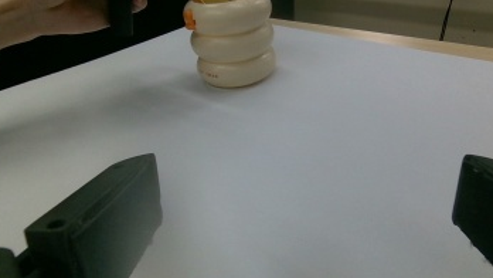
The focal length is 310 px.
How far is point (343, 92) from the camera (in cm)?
34.5
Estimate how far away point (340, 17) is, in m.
1.606
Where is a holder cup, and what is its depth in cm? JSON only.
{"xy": [230, 39], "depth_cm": 34.2}
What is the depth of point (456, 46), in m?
0.468
